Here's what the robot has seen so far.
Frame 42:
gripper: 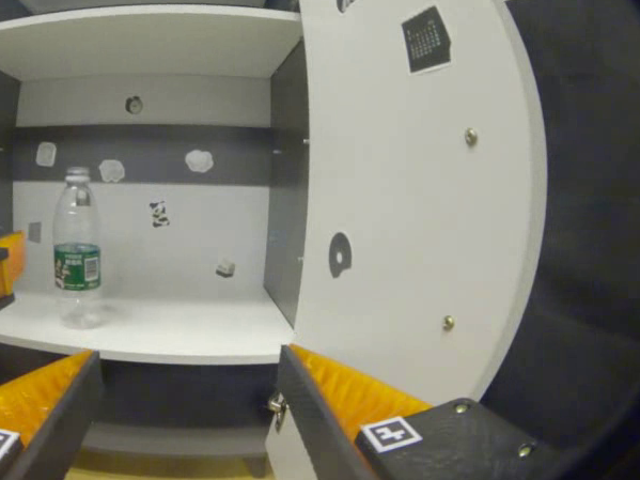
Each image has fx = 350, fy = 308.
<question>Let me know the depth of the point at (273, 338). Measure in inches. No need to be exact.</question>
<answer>16</answer>
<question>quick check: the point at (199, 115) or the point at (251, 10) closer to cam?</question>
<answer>point at (251, 10)</answer>
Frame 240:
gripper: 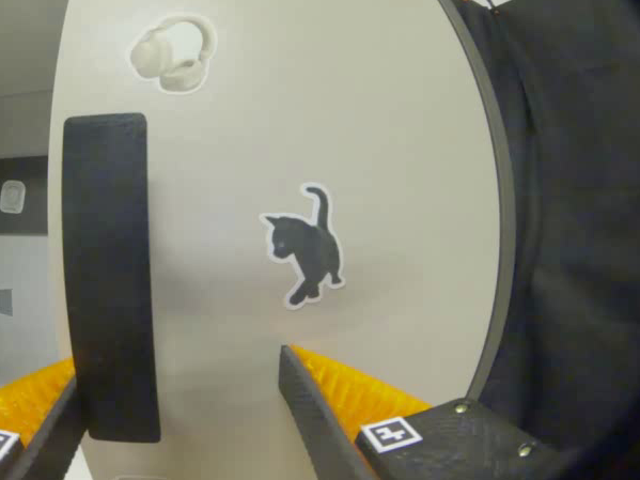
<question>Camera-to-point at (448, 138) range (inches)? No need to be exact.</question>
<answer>7</answer>
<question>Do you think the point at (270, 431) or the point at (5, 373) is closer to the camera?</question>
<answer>point at (270, 431)</answer>
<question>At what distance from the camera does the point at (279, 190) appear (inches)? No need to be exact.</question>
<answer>6</answer>
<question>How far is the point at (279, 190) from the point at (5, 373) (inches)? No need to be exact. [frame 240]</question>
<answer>17</answer>
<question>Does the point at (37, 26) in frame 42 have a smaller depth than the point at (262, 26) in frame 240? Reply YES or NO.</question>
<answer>NO</answer>
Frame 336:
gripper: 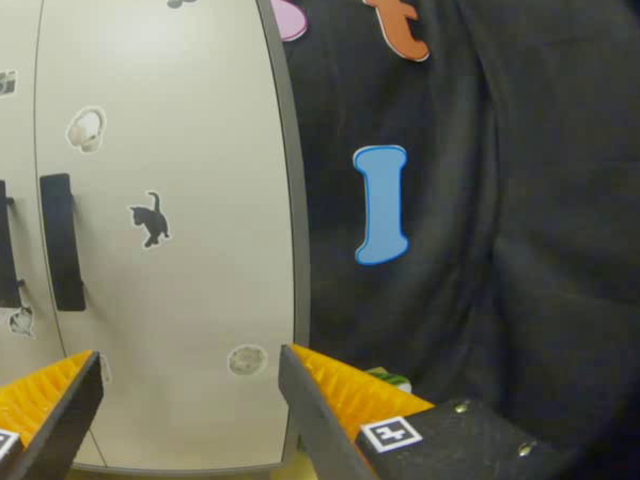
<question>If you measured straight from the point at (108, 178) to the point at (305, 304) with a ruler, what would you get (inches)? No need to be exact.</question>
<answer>10</answer>
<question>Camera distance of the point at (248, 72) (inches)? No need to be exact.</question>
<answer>12</answer>
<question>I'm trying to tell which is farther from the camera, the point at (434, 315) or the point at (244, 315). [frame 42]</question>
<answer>point at (244, 315)</answer>
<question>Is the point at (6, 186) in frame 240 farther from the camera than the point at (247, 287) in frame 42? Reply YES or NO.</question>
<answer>NO</answer>
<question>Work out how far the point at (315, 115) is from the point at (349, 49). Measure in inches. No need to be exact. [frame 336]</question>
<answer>9</answer>
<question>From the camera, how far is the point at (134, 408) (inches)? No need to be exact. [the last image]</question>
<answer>13</answer>
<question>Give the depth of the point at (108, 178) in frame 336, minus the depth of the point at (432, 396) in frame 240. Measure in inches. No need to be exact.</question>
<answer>3</answer>
